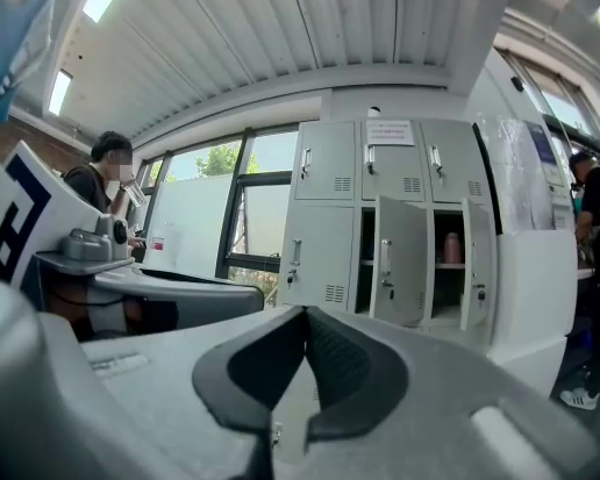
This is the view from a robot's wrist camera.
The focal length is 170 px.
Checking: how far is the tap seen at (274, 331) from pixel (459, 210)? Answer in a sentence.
There isn't a tap in this view.
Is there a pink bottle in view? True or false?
True
